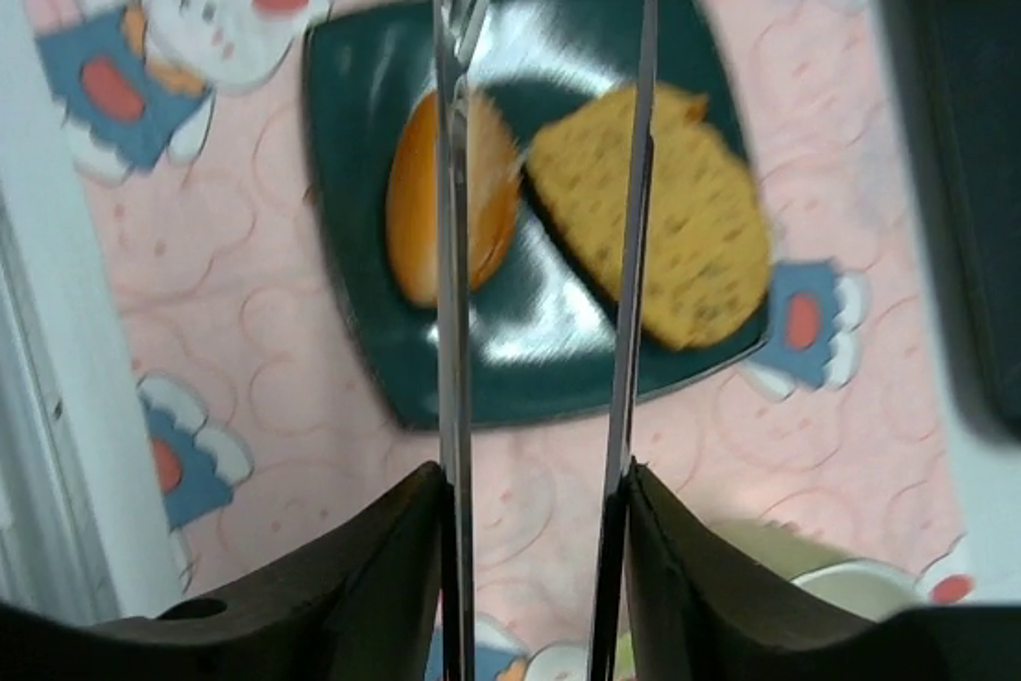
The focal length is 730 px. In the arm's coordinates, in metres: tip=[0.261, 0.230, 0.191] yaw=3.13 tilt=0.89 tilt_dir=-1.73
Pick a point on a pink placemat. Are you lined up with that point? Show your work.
Pink placemat: at (168, 43)
Going straight down, the gripper lands at: (480, 433)
Offset right in the image ≈ -0.129 m
Offset up in the image ≈ 0.162 m
Image right, in the arm's axes = (cos(yaw), sin(yaw)) = (cos(3.13), sin(3.13)) = (-1.000, 0.012)
Image up, in the arm's axes = (-sin(yaw), cos(yaw)) = (-0.012, -1.000)
Move = offset right * image right + offset up * image up = -0.129 * (-1.000, 0.012) + 0.162 * (-0.012, -1.000) = (0.127, -0.164) m
New position = tip + move = (0.261, 0.230) + (0.127, -0.164) = (0.388, 0.066) m
Distance to move = sqrt(0.127^2 + (-0.164)^2) = 0.207 m
Lined up (within 0.02 m)? 0.207 >= 0.02, so no
